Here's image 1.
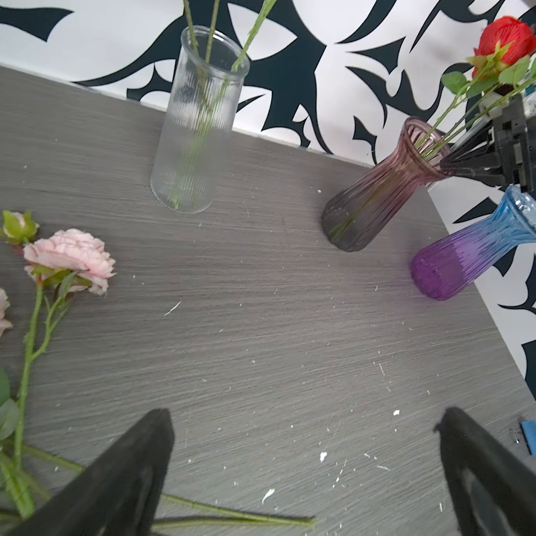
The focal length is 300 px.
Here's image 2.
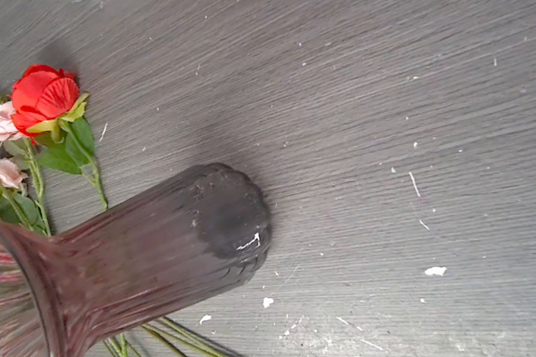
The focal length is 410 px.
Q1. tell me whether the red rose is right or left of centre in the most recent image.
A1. left

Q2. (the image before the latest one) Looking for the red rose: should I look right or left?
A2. right

